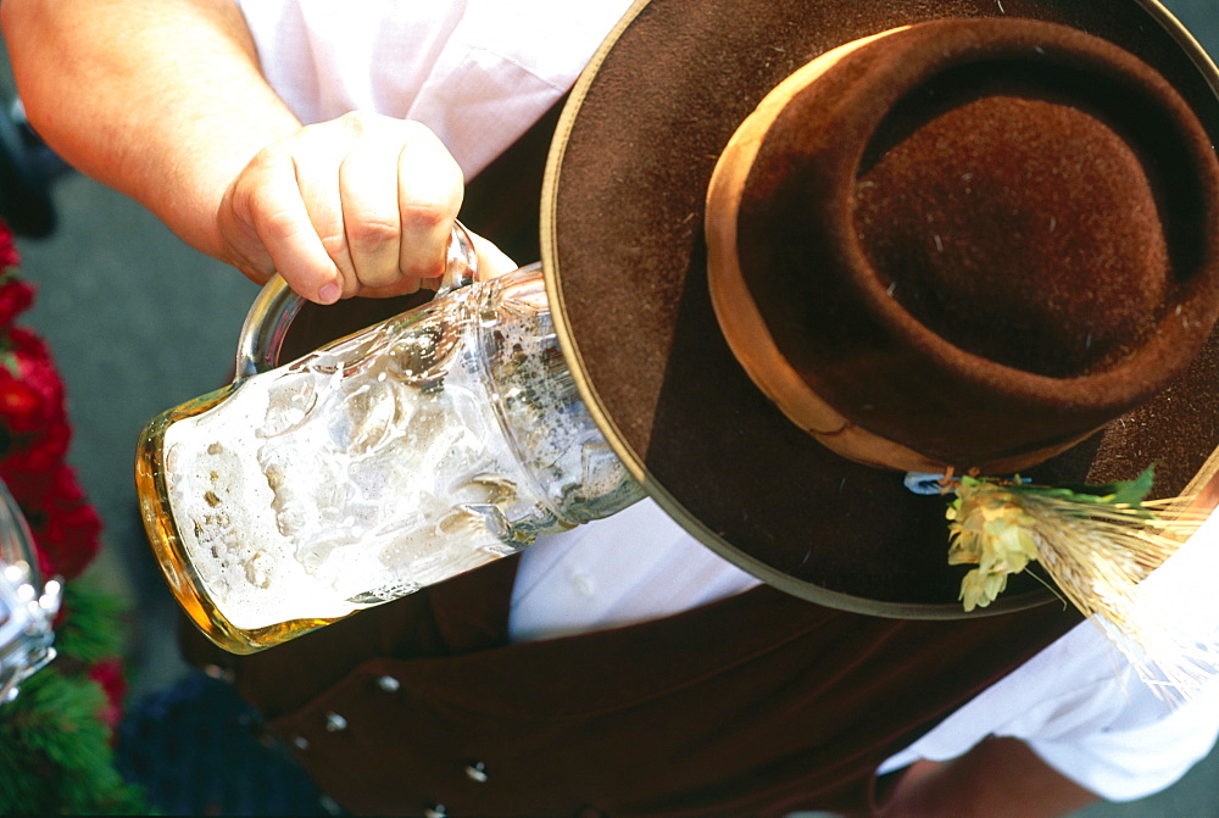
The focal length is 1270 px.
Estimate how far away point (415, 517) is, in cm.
50.4
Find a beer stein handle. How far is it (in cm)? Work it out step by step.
Position in the image: (290, 302)
Edge pixels: (239, 339), (476, 251)
Size in the image = sqrt((476 - 239)^2 + (339 - 251)^2) = 253 px
True size ≈ 10.7 cm
Depth = focal length * true size / size in the image = 1270 * 10.7 / 253 = 53.7 cm
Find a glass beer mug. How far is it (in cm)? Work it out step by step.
Position in the image: (371, 460)
Edge pixels: (151, 544), (572, 383)
Size in the image = sqrt((572 - 151)^2 + (544 - 383)^2) = 451 px
True size ≈ 17.9 cm
Depth = focal length * true size / size in the image = 1270 * 17.9 / 451 = 50.4 cm
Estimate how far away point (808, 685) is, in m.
0.685
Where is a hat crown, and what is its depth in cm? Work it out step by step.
Position in the image: (1017, 220)
Edge pixels: (892, 110), (1148, 334)
Size in the image = sqrt((1148 - 892)^2 + (334 - 110)^2) = 340 px
True size ≈ 10.6 cm
Depth = focal length * true size / size in the image = 1270 * 10.6 / 340 = 39.6 cm
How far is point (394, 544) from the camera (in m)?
0.509
